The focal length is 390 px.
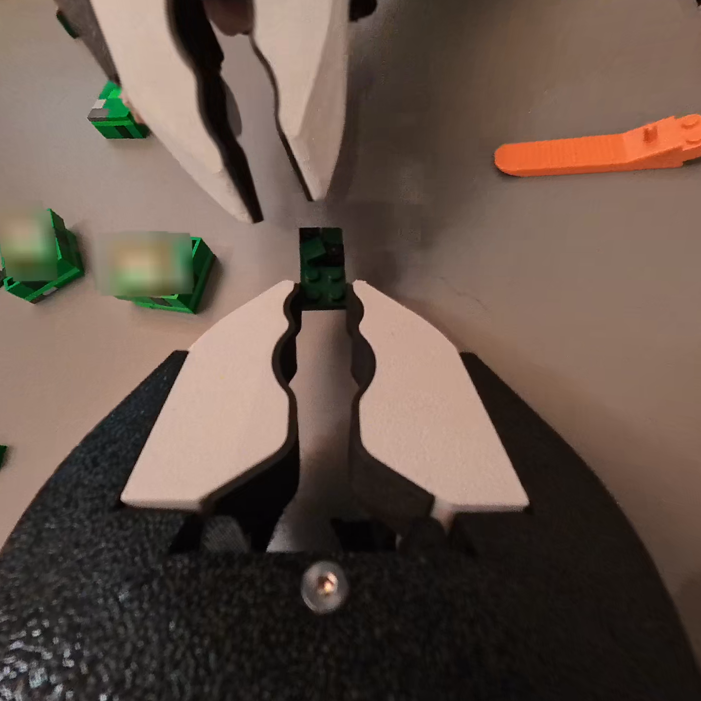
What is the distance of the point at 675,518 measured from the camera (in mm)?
126

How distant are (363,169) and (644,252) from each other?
0.121 m

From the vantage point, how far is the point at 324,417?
0.152 m

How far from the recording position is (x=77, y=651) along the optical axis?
1.78 inches

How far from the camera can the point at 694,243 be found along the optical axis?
0.150 m

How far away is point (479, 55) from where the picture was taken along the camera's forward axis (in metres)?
0.199

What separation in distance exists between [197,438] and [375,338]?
0.048m

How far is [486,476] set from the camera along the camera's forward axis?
0.235 feet

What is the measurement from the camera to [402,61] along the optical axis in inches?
8.18

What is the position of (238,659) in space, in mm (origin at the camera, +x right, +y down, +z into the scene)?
(-13, 34, 46)

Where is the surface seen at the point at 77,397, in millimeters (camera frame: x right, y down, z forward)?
(-125, 21, 173)

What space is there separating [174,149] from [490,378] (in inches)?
4.42

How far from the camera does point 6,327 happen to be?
0.194 metres

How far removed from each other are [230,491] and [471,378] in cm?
5.6

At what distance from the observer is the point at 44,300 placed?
196 millimetres

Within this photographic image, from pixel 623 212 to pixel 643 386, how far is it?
0.070 meters

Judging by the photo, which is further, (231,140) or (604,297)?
(604,297)

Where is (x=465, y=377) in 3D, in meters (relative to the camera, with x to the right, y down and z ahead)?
(0.025, 0.006, 0.091)

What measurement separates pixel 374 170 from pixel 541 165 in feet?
0.238
